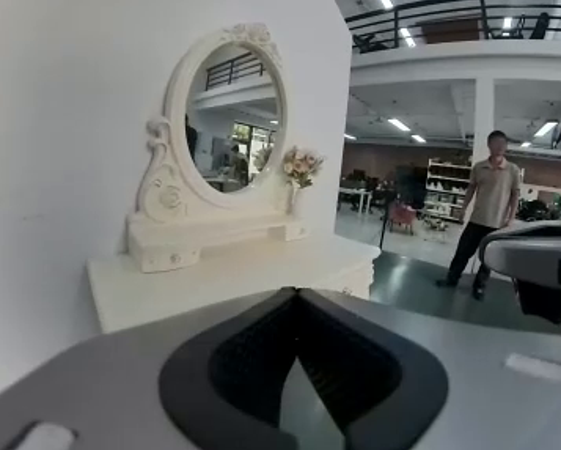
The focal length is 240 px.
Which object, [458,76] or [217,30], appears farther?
[458,76]

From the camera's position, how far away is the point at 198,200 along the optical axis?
765mm

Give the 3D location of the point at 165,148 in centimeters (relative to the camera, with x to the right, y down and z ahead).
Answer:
(-33.6, -21.2, 62.9)

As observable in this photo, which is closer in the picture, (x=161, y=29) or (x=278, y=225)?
(x=161, y=29)

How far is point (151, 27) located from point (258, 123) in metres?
0.510

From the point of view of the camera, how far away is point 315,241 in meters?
1.022

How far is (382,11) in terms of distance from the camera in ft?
7.385

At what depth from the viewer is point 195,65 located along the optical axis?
23.30 inches

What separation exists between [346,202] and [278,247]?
461.4 centimetres

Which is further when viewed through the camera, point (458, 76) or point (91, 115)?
point (458, 76)

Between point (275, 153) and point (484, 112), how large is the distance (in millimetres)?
2519

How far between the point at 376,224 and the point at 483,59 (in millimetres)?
3457

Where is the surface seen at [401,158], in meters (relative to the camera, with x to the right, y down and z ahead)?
(2.726, -1.439, 4.793)

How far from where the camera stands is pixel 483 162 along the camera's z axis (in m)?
1.947

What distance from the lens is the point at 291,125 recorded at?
951mm

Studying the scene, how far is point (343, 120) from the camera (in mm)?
1339

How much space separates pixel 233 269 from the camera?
0.701 m
